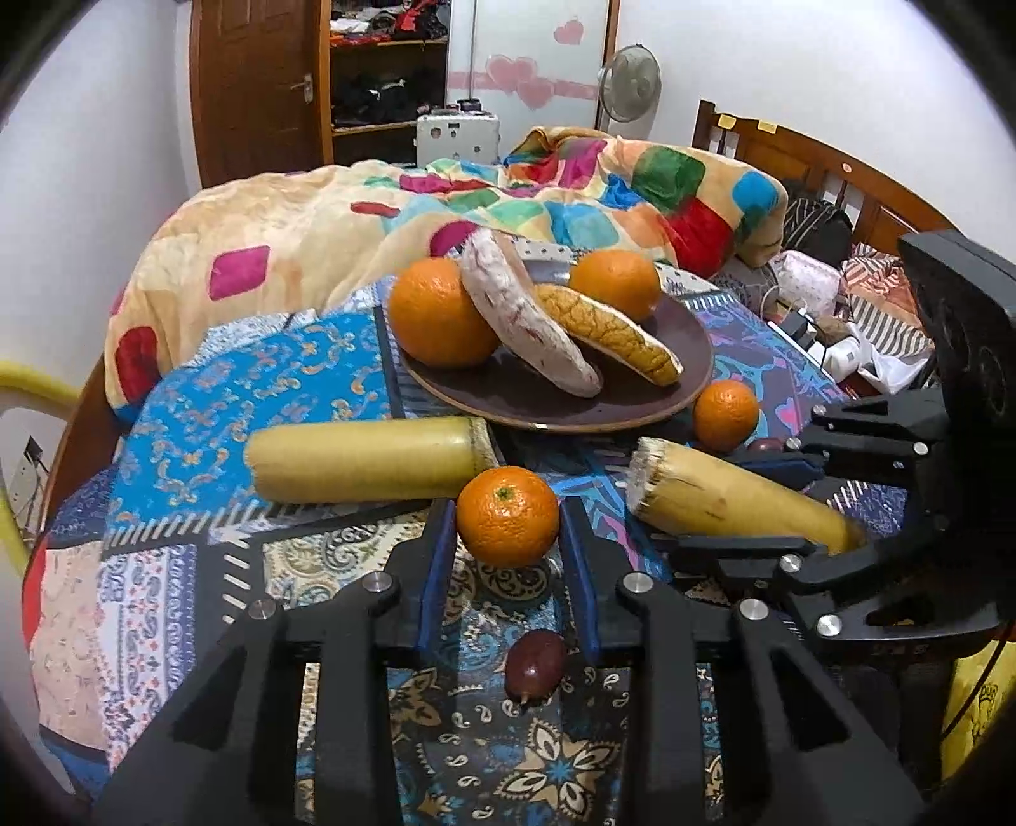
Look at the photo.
Prompt: I need the width of the long yellow roll seen at (386, 460). [centimetres]
Response: About 3.2 cm.

